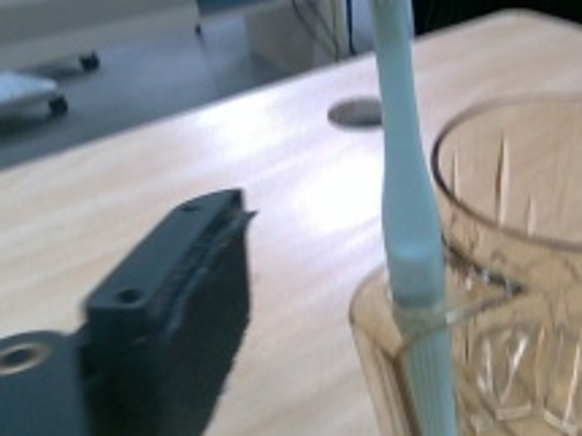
(1) In this picture, how far from the camera is the pale green toothbrush seen at (407, 204)?
1) 56 mm 2) 116 mm
Solution: 2
(2) Find the distance between the point at (215, 33) and the camera.
1) 2499 mm 2) 1576 mm
Solution: 1
(3) Which has more distance from the camera: the point at (521, 33) or the point at (572, 207)?
1) the point at (572, 207) 2) the point at (521, 33)
Solution: 2
(4) How far does the pale green toothbrush seen at (407, 204) sit from the point at (572, 207)?
1) 431 mm 2) 98 mm 3) 206 mm
Solution: 2
(5) Need depth of the point at (6, 220) from the camera.
1) 348 mm 2) 915 mm 3) 564 mm
Solution: 1
